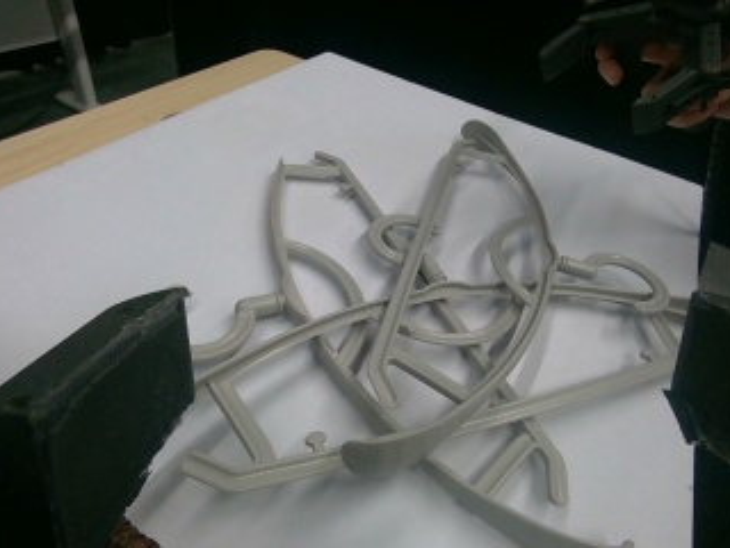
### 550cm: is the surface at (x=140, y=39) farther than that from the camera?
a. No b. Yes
a

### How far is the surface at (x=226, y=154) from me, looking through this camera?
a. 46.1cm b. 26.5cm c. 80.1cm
a

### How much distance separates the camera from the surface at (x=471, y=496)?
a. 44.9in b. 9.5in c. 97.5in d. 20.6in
b

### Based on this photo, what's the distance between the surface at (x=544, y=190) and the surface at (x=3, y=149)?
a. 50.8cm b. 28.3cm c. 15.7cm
a

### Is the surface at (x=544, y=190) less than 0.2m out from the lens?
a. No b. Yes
a

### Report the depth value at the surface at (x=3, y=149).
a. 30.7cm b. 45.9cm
b

